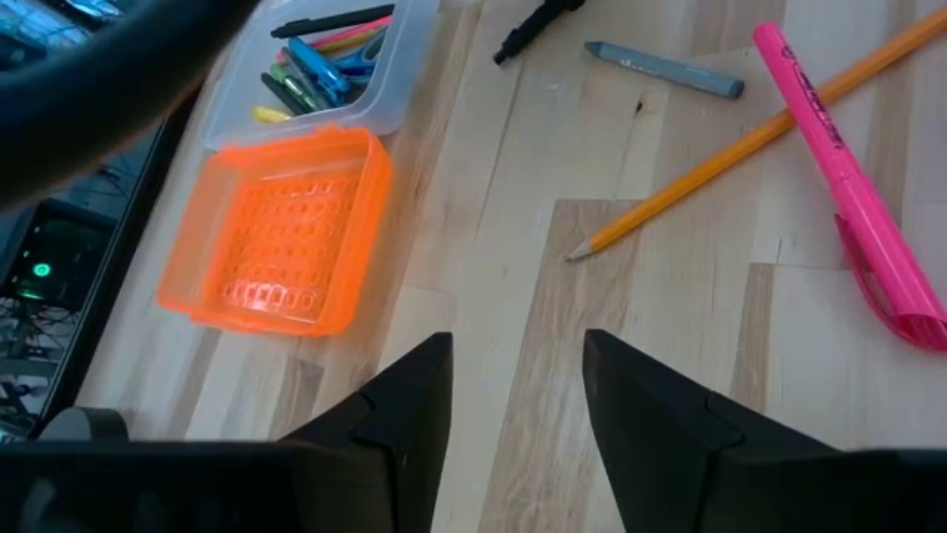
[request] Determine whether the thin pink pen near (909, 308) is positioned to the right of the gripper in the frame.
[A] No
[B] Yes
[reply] B
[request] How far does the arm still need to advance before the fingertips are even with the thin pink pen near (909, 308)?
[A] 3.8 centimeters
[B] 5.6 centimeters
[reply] A
